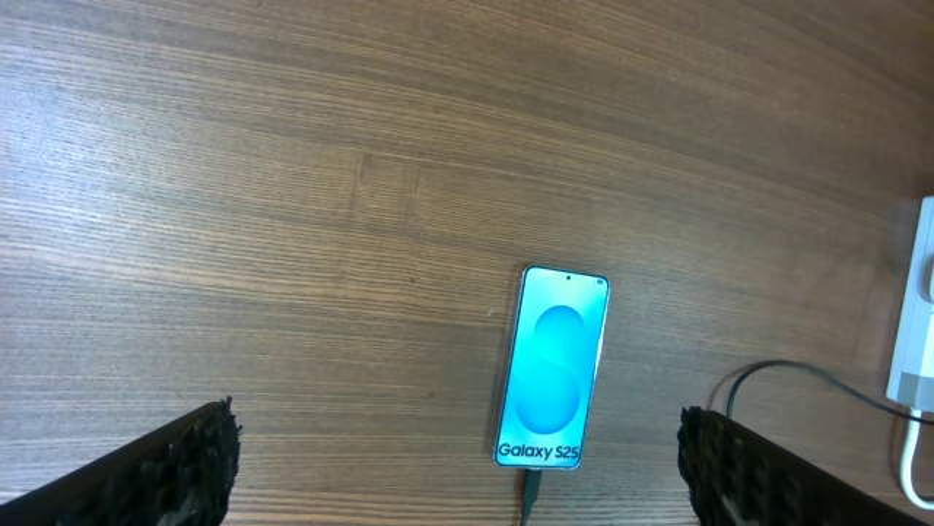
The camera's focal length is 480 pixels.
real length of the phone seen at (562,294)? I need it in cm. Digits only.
14.6

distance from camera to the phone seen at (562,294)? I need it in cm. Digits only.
34.3

